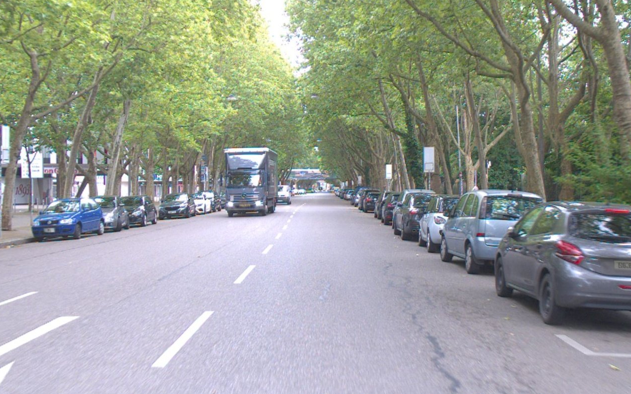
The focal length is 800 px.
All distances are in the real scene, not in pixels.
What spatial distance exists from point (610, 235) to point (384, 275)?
219 inches

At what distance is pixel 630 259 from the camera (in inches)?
368

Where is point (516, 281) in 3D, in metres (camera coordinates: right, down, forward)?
(2.95, 1.18, 11.77)

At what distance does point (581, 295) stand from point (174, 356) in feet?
15.9

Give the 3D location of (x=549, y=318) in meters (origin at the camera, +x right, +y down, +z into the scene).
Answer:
(2.88, 1.43, 9.88)

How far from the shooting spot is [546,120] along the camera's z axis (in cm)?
4652

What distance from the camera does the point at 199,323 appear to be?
9024 millimetres

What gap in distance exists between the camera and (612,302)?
9299mm

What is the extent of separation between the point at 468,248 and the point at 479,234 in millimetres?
1209

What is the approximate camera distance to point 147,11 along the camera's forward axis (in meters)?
33.3

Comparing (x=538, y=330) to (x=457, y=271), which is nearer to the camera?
(x=538, y=330)

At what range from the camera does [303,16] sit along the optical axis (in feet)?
144

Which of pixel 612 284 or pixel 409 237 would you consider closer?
pixel 612 284

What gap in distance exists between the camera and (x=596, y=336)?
29.6ft

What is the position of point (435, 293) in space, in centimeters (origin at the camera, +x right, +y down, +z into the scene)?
(182, 139, 1211)

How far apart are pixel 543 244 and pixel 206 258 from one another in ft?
31.9

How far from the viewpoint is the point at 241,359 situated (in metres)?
7.22

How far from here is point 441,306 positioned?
35.7 ft

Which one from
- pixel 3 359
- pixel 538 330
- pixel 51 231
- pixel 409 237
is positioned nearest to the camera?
pixel 3 359

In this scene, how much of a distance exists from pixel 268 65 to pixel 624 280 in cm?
6489

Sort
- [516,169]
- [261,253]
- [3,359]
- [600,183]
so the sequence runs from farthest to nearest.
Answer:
[516,169]
[261,253]
[600,183]
[3,359]

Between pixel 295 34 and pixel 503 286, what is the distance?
4206cm

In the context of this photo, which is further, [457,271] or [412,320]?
[457,271]
